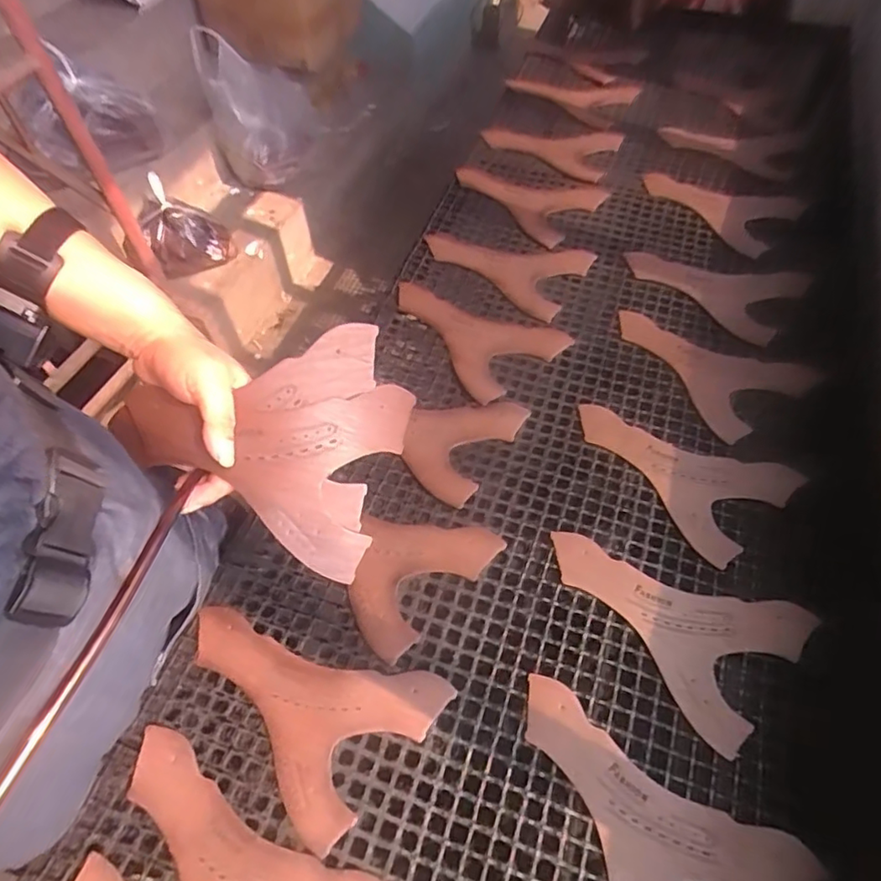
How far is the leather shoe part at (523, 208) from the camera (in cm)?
92.4
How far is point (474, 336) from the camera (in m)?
0.750
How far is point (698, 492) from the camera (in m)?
0.641
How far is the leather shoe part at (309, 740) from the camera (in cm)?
51.7
